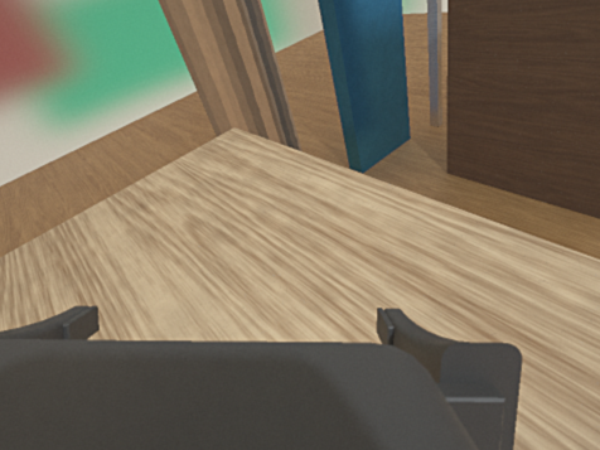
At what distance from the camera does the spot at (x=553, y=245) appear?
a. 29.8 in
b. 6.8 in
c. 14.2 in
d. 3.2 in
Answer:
c
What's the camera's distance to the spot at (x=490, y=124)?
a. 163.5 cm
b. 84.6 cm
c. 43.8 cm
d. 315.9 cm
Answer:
a
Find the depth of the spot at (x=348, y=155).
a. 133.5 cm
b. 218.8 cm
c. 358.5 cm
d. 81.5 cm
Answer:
b
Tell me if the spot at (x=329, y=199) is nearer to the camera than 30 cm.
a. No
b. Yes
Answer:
a
